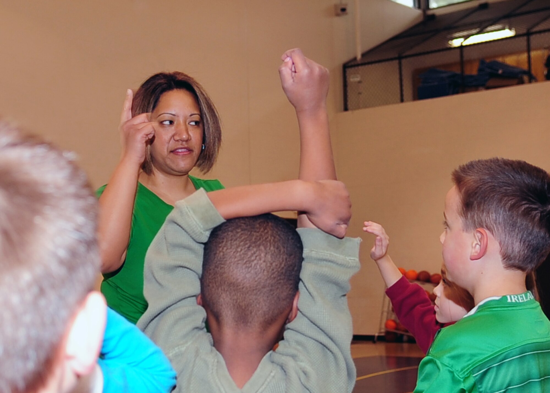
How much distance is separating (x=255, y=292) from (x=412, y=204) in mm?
8061

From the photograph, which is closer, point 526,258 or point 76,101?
point 526,258

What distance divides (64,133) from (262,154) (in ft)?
10.1

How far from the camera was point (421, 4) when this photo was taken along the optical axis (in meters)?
10.7

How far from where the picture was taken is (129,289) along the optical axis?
168 cm

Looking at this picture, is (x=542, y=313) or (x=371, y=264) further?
(x=371, y=264)

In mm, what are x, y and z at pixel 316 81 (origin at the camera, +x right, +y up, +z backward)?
(81, 221, -1197)

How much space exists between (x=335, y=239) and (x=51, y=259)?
0.67m

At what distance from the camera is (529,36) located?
27.5ft

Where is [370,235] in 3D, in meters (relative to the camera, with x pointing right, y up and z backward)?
(1.44, -0.58, -9.32)

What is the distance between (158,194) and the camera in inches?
76.0

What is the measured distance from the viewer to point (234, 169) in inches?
316

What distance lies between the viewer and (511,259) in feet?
4.55

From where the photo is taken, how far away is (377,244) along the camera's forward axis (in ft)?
5.77

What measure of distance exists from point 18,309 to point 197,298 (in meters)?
0.61

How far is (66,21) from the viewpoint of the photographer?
6180 millimetres

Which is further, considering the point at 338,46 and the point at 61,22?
the point at 338,46

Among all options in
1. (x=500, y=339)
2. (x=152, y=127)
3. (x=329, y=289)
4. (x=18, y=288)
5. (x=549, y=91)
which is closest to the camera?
(x=18, y=288)

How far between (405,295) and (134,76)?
5518mm

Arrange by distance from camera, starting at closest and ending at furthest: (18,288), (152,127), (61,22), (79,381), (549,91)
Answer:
(18,288)
(79,381)
(152,127)
(61,22)
(549,91)

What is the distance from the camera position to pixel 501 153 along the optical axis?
8.34 meters

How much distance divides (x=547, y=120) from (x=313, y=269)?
7837mm

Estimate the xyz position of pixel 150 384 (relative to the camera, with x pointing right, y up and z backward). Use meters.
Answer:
(-0.16, -0.24, -0.79)
